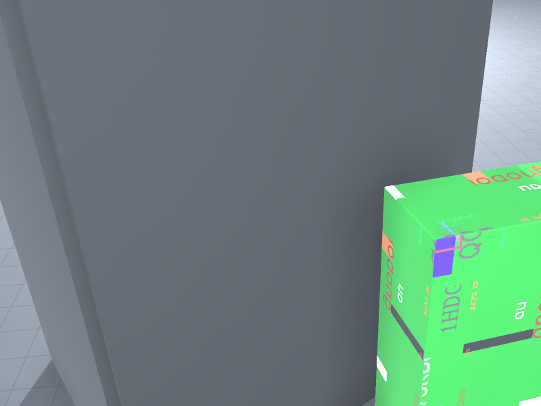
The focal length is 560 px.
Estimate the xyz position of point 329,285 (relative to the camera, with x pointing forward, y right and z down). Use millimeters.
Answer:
(334, 35, 49)

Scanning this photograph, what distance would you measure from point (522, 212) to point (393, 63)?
10.1cm

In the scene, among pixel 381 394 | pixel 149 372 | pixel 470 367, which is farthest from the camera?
pixel 381 394

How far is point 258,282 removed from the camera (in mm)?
299

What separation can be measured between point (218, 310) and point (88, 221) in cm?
9.1

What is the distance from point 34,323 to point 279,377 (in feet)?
0.910

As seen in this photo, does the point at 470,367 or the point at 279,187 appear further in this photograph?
the point at 470,367

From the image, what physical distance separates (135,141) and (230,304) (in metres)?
0.106

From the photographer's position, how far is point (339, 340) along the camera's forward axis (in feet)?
1.181

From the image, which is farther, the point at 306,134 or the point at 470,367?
the point at 470,367

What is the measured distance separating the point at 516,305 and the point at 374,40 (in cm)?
15.6

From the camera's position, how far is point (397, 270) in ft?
1.030

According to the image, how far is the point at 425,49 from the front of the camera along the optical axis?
0.308 m

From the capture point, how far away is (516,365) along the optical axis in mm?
316

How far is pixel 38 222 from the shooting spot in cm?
27.0

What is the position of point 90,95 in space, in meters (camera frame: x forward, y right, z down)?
(0.211, -0.067, -0.040)

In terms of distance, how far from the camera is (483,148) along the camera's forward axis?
0.790 m

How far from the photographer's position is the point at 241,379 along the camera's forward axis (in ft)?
1.046

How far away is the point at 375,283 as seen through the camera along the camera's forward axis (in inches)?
14.20

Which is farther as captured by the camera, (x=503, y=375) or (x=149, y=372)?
(x=503, y=375)

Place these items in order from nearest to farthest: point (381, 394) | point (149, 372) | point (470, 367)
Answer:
point (149, 372)
point (470, 367)
point (381, 394)

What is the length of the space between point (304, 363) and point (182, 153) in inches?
6.70

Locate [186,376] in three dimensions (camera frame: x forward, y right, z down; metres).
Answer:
(0.293, -0.044, 0.090)
